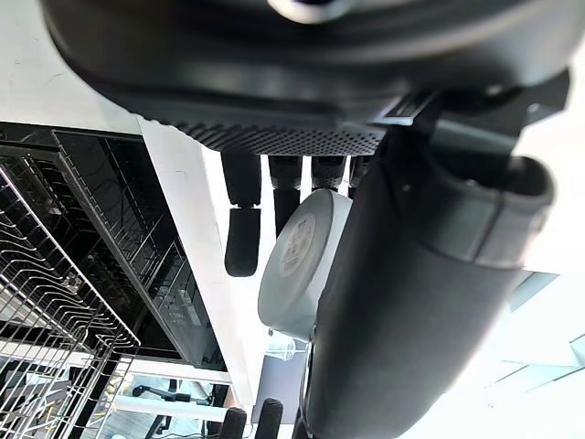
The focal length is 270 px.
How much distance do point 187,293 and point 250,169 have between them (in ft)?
1.141

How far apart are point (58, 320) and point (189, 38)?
25.84 inches

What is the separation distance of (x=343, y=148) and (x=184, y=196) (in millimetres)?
165

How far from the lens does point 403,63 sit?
40 mm

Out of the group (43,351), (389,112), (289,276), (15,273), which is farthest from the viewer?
(43,351)

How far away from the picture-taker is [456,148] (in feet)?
0.145

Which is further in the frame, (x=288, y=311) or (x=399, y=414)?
(x=288, y=311)

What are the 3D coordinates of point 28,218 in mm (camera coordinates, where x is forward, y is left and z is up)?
(326, 338, 18)

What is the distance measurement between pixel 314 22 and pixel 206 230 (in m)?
0.228

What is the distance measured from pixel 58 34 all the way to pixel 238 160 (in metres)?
0.081

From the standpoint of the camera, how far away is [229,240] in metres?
0.145

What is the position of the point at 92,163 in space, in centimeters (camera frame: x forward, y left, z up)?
(25.1, 19.8, 6.4)

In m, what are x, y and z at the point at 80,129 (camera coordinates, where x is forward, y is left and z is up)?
(0.229, 0.191, 0.088)

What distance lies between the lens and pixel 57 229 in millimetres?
346

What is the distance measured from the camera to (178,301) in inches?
16.86

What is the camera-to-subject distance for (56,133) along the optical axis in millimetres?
231

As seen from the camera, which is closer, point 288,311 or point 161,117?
point 161,117

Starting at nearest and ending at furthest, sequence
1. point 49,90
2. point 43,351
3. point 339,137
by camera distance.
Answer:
point 339,137 → point 49,90 → point 43,351

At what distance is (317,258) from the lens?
9.3cm

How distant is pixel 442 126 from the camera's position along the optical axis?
4.3 cm

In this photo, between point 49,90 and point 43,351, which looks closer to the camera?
point 49,90

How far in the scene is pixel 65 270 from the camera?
1.318 feet

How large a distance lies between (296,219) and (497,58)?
0.098 metres
